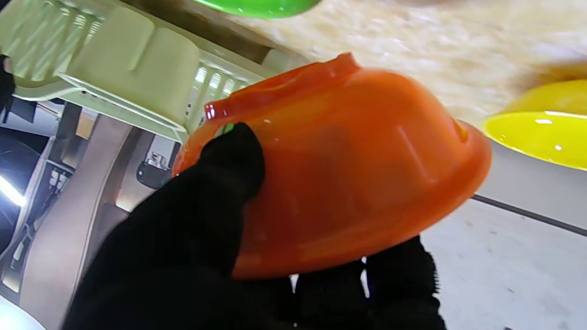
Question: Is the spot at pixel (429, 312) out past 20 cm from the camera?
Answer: no

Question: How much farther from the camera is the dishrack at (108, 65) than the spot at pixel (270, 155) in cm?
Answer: approximately 20.0 cm

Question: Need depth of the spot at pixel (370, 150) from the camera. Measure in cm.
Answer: approximately 10.9 cm

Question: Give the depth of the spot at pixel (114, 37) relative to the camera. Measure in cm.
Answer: approximately 32.1 cm

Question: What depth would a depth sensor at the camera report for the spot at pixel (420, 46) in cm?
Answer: approximately 30.0 cm

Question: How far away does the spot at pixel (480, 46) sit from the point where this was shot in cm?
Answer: approximately 26.6 cm

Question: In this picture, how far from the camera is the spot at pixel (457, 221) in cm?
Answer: approximately 51.5 cm

